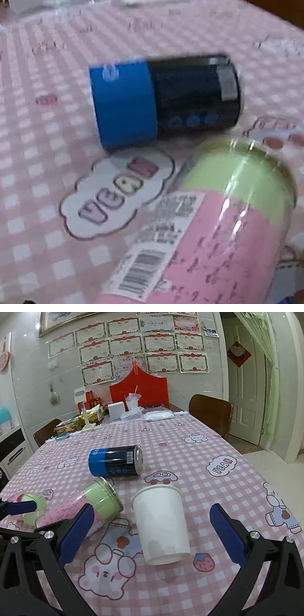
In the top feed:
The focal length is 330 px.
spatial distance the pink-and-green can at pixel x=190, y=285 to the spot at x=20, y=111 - 11.0 inches
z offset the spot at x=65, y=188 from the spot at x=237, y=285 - 4.9 inches
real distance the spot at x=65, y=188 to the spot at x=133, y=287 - 5.6 inches
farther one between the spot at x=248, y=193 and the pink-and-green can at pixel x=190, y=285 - the spot at x=248, y=193
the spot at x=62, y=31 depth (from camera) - 19.5 inches
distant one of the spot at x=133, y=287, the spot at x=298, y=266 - the spot at x=298, y=266
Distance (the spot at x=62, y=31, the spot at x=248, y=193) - 18.0 inches
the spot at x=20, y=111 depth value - 12.7 inches
